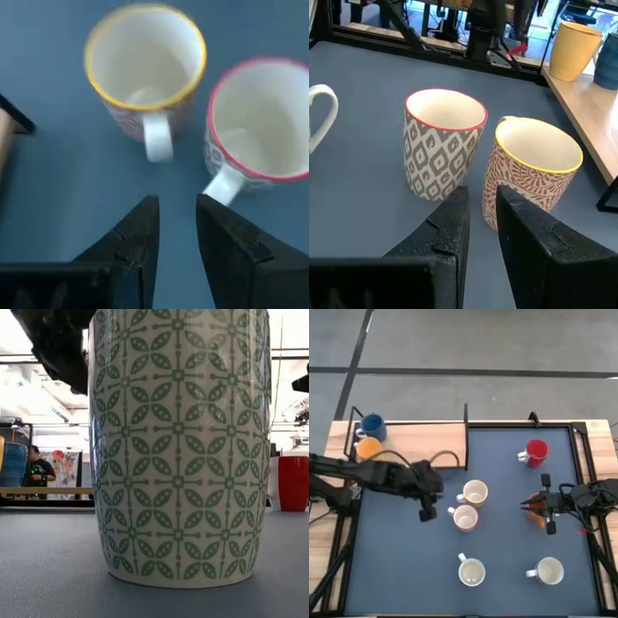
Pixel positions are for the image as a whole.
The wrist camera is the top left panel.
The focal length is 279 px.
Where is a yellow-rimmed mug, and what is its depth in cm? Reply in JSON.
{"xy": [145, 63], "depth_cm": 22.7}
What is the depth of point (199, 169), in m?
0.28
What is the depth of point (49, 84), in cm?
31.4
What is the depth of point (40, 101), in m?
0.31
